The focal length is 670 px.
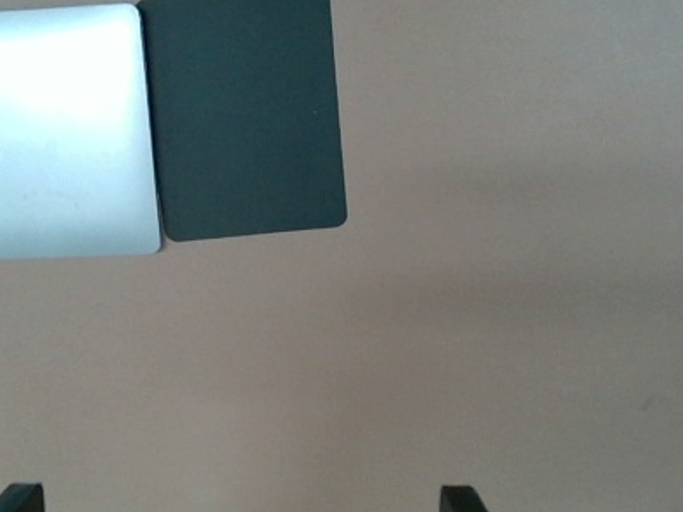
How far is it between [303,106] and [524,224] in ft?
0.727

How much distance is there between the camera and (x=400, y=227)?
605 mm

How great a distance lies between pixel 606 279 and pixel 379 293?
205mm

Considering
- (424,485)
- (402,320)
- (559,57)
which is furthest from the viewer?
(424,485)

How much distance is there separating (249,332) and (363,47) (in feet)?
0.892

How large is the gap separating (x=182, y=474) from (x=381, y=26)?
0.457m

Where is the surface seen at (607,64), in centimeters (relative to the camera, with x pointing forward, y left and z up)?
(58.4, -22.2, 16.0)

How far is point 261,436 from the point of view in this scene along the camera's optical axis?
0.643m

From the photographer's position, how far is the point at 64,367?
61.5cm

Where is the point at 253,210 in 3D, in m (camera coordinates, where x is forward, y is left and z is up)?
(0.591, 0.079, 0.041)

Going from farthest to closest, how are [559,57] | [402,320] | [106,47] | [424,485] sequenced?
[424,485], [402,320], [559,57], [106,47]

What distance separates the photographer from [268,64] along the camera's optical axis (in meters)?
0.564

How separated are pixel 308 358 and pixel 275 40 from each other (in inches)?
11.25

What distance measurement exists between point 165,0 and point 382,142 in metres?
0.218

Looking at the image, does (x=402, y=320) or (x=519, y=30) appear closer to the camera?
(x=519, y=30)

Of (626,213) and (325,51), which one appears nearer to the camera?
(325,51)

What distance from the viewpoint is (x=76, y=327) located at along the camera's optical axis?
60.7 centimetres

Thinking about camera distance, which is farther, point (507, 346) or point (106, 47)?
point (507, 346)

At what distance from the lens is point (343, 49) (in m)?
0.566

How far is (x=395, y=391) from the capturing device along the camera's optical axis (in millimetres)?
641

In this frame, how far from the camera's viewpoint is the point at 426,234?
60.7cm

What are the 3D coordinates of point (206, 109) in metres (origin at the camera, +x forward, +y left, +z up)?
(0.569, 0.116, 0.125)

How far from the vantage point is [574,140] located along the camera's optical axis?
0.597 m
